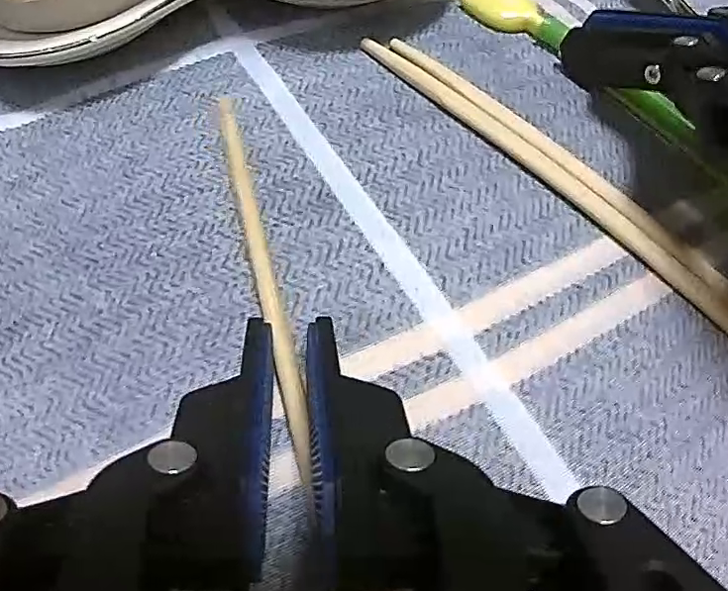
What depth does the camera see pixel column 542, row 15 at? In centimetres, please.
19.4

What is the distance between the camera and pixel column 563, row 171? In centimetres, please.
15.9

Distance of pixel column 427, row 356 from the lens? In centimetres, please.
13.4

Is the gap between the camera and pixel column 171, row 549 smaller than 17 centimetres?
yes

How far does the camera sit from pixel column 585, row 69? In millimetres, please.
171

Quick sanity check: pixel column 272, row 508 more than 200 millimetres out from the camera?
no

